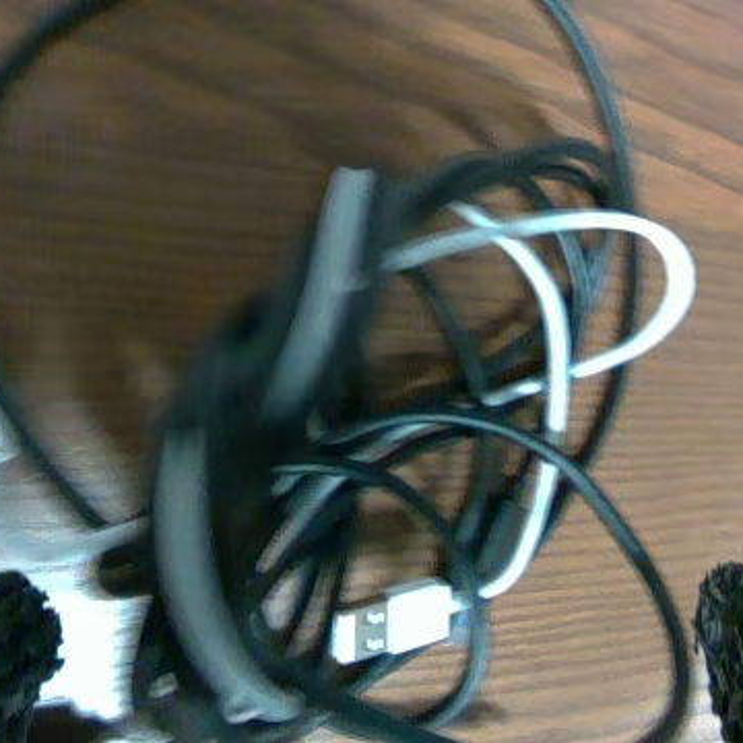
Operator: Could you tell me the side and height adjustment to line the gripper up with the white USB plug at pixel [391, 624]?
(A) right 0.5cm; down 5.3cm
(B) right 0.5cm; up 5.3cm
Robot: (A)
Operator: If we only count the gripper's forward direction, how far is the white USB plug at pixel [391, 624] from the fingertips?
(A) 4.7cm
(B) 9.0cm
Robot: (A)
